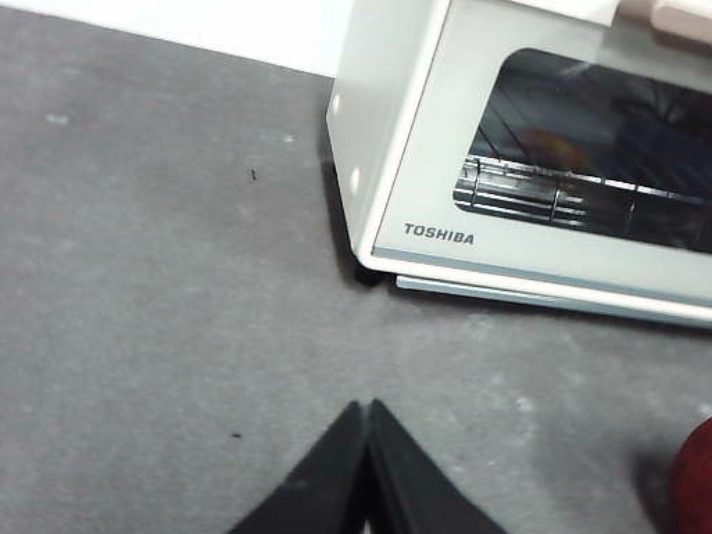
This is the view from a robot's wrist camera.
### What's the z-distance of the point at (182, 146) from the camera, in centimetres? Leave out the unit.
47.4

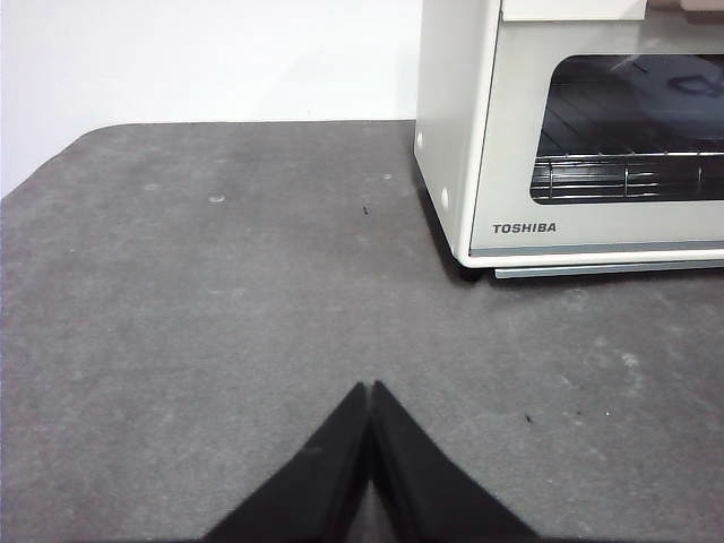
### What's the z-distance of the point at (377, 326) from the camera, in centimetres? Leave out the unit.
33.6

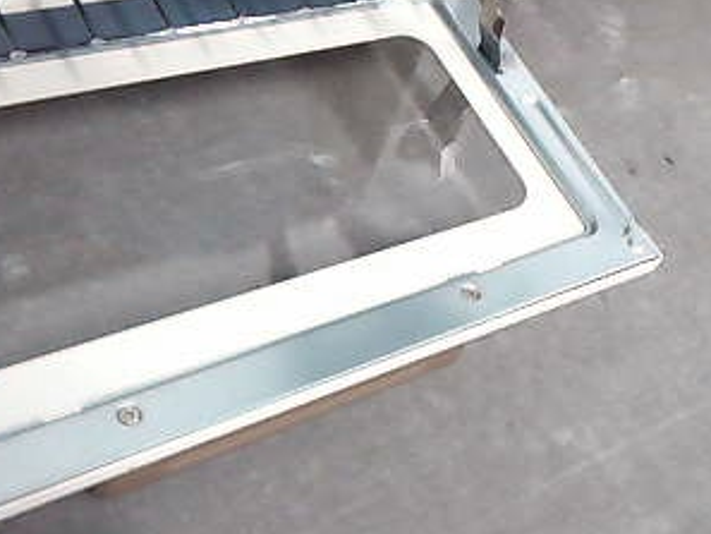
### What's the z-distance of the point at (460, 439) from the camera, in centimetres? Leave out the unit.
39.2

